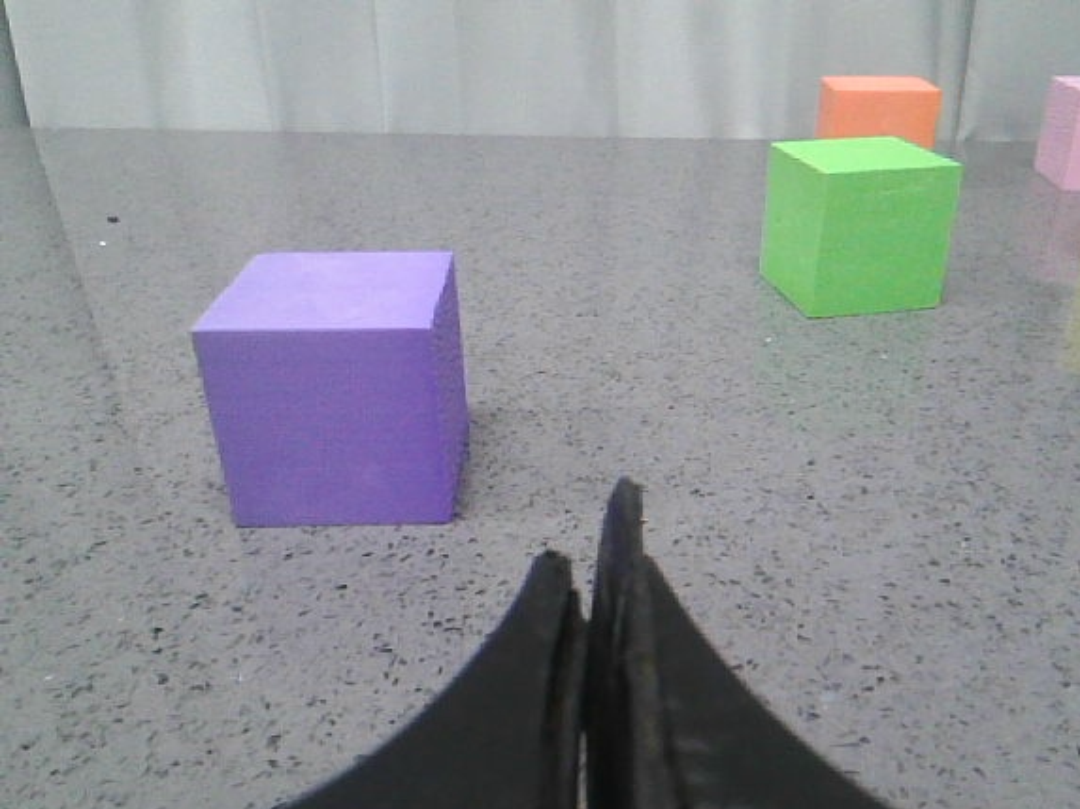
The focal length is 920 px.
the green cube seen at column 856, row 223 width, estimated: 0.081 m
depth at the grey table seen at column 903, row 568: 0.241 m
closer to camera (the green cube seen at column 856, row 223 vs the purple cube seen at column 342, row 387): The purple cube
